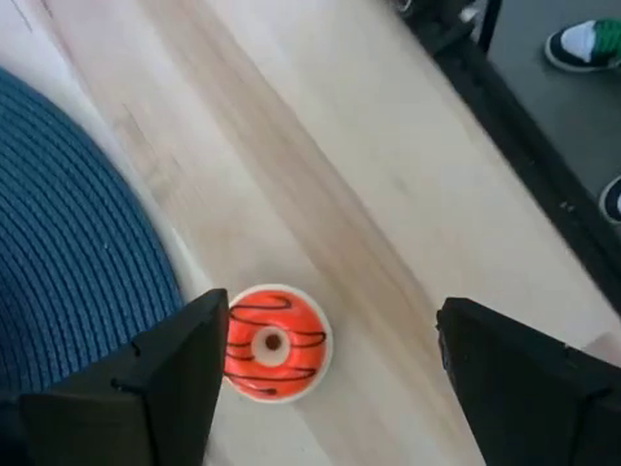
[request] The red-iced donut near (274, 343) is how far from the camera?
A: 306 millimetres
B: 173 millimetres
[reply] B
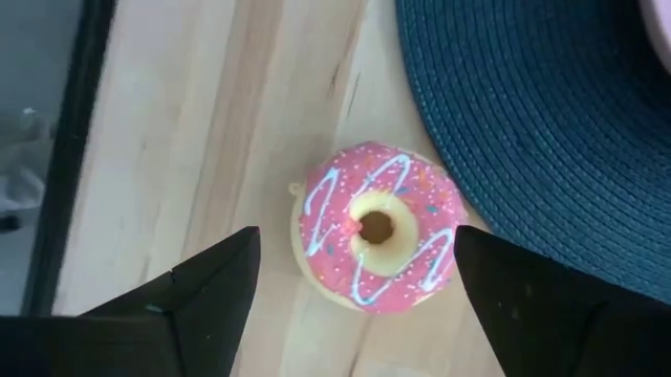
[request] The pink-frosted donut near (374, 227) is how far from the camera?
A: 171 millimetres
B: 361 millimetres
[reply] A
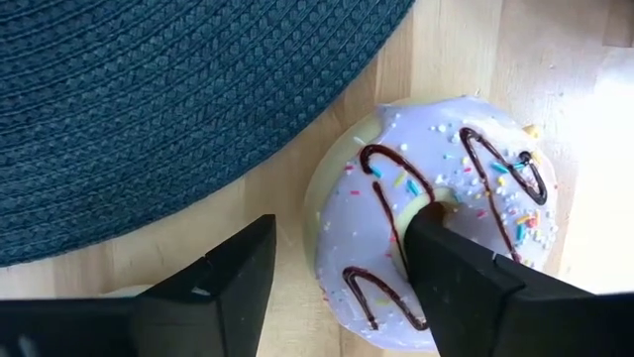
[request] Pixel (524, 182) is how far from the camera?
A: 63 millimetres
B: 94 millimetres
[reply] B
